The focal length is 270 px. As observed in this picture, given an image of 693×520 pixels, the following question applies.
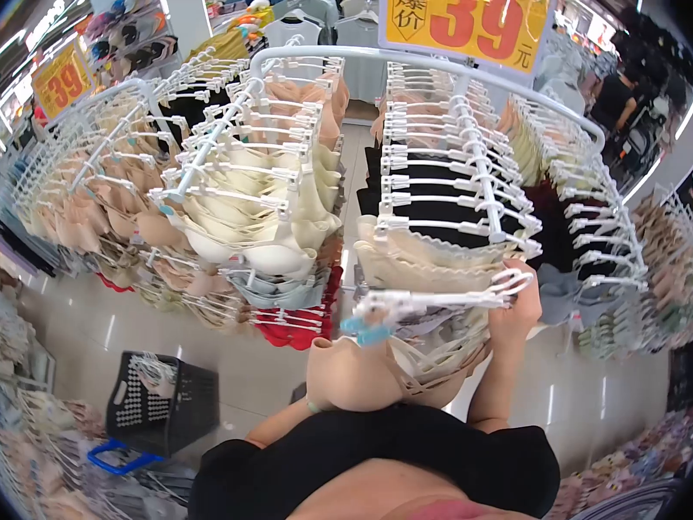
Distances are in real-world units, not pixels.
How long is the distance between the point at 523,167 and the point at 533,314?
1.630ft

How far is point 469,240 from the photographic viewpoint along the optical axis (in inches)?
16.58

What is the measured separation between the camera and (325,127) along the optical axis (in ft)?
1.980

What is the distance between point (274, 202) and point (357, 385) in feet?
0.857

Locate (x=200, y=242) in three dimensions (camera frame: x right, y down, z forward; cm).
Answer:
(-30.7, -3.6, 50.0)

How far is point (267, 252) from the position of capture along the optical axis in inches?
20.09

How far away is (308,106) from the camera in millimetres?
458

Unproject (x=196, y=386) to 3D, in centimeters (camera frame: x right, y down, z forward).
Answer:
(-68.8, 58.9, 98.7)

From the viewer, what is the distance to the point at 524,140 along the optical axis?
21.48 inches

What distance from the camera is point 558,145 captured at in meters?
0.441

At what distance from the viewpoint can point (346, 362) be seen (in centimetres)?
28.5

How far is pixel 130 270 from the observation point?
74.4 centimetres

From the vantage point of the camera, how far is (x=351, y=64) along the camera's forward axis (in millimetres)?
1575

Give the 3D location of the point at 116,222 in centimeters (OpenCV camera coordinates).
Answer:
(-60.7, -9.8, 50.4)
